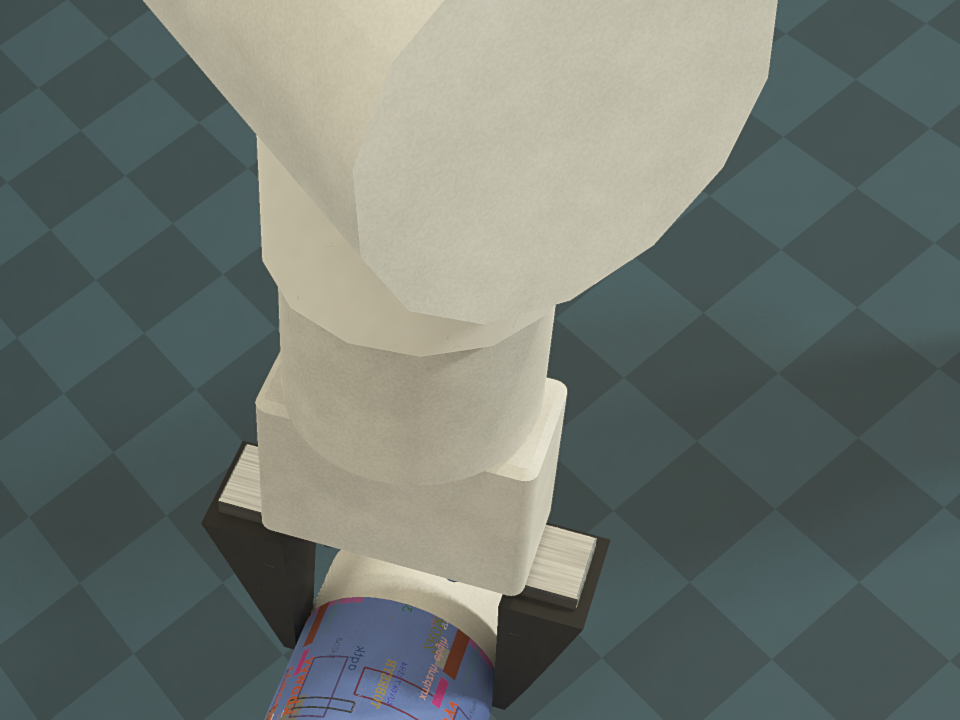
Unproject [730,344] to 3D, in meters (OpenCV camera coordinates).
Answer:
(0.121, -0.007, 0.874)

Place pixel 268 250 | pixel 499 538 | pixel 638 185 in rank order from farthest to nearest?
pixel 499 538
pixel 268 250
pixel 638 185

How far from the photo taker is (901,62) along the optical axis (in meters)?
0.95

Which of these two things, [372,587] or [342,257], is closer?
[342,257]

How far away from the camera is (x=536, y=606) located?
474mm

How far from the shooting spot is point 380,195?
1.017 feet

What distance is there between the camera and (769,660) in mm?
777

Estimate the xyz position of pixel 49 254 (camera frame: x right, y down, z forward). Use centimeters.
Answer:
(-23.9, -5.9, 100.6)

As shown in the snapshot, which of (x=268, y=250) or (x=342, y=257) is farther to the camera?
(x=268, y=250)

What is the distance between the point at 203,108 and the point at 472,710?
0.61 m

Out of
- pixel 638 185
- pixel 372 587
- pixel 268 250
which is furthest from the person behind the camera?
pixel 372 587

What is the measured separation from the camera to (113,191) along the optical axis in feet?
3.36

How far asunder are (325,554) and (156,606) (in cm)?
8.4

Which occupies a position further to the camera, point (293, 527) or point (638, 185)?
point (293, 527)

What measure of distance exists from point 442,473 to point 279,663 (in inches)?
16.98

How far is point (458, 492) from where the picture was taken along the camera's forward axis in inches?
17.36

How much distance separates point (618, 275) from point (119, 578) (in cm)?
28.7

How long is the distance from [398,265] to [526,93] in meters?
0.04

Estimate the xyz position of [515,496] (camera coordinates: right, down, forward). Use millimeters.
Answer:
(9, 33, 436)

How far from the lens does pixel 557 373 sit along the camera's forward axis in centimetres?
88.6

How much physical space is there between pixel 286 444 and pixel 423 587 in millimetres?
88

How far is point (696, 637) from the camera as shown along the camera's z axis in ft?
2.59

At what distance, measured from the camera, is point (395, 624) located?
507mm
